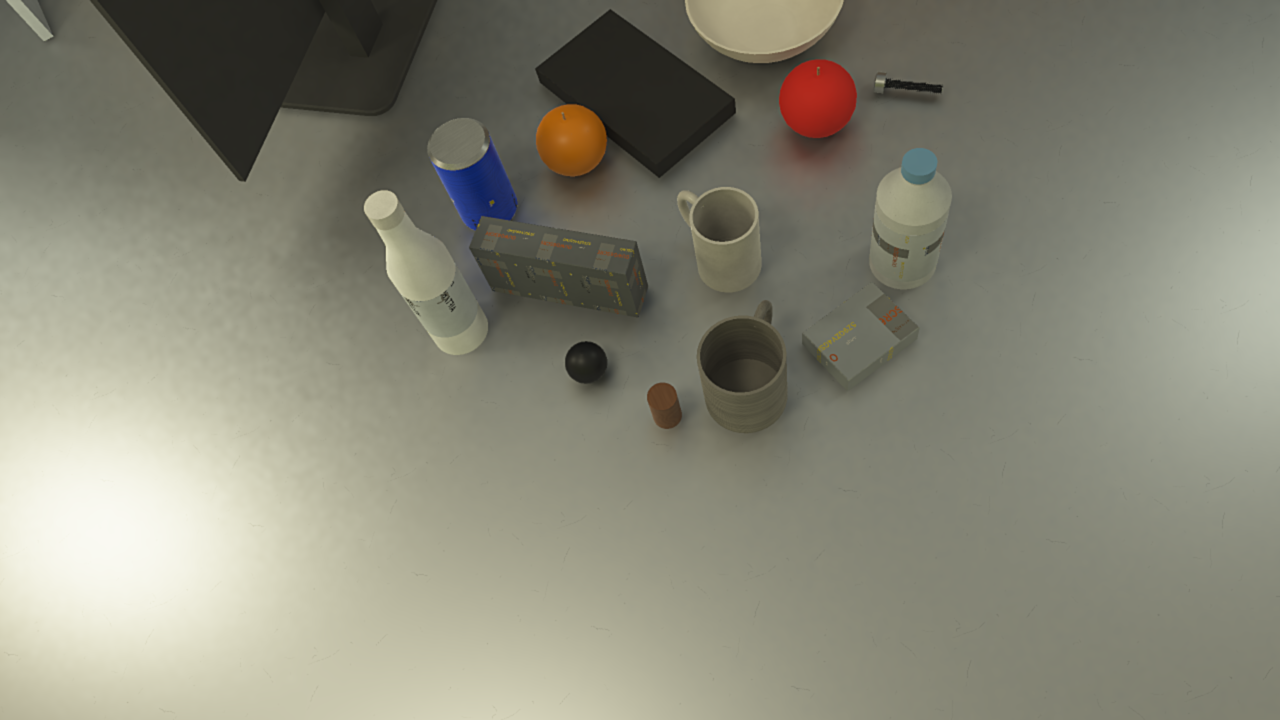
From this vantage point, how far off is the surface at 330,24? Use a full sentence. -> The camera's distance to the surface at 330,24 comes out to 1291 millimetres.
Determine the distance from the mug at 724,224 to the bottle at 427,278. Use a full sentence. -> The mug at 724,224 and the bottle at 427,278 sit about 314 millimetres from each other.
How far off is the box at 637,91 from the can at 472,171? Use a full sentence. -> Going straight from the can at 472,171 to the box at 637,91 covers 237 millimetres.
How big is the depth gap between the mug at 724,224 and the surface at 907,639? Use a full sentence. -> The difference in camera distance, the mug at 724,224 minus the surface at 907,639, is 177 millimetres.
What is the depth value of the box at 637,91? Use a full sentence. -> From the viewpoint of this photo, the box at 637,91 is 1150 millimetres away.
